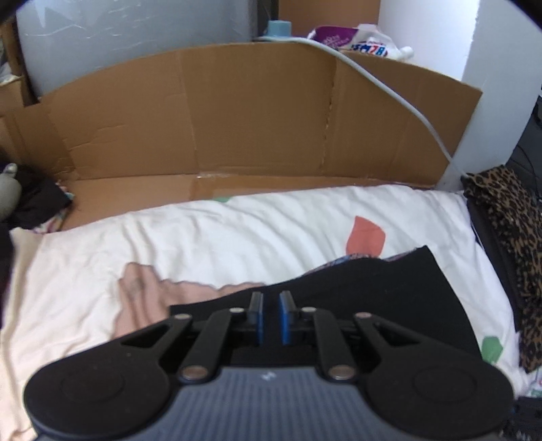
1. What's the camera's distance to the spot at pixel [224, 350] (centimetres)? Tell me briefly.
Roughly 7.2 cm.
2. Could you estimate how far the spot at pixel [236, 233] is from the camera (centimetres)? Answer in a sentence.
It's roughly 31.3 cm from the lens.
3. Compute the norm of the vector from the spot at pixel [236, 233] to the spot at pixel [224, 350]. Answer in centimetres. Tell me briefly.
About 24.6 cm, straight-line.
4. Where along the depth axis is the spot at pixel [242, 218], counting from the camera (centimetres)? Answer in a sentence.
That's 32.7 cm.
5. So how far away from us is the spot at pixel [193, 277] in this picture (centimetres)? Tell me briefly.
Depth: 27.8 cm.
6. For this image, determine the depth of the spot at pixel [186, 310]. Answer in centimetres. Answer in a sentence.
It's 23.8 cm away.
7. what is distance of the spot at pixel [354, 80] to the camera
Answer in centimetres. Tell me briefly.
25.6 cm from the camera.
